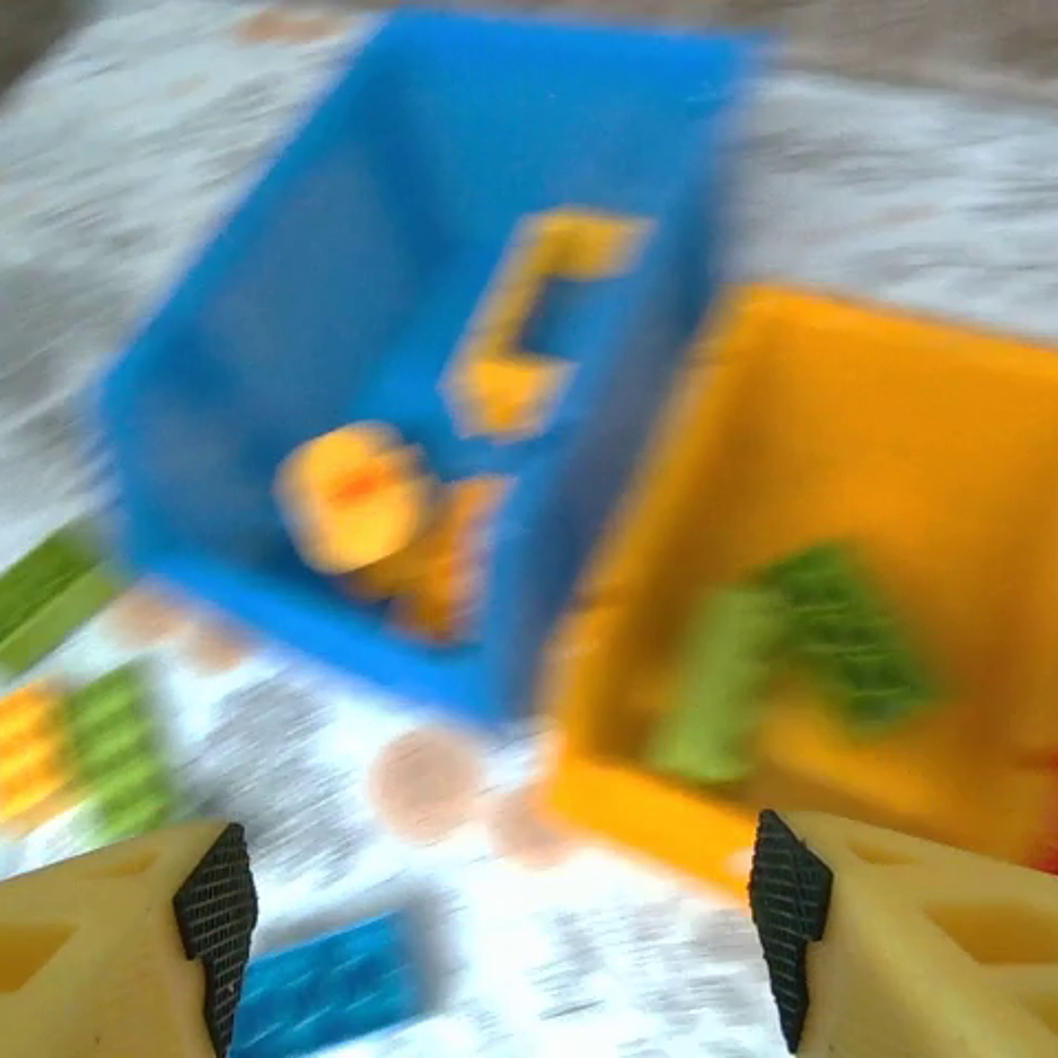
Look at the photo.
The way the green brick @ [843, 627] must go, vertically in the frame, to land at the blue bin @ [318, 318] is up.
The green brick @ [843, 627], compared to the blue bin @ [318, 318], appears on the right side in the image.
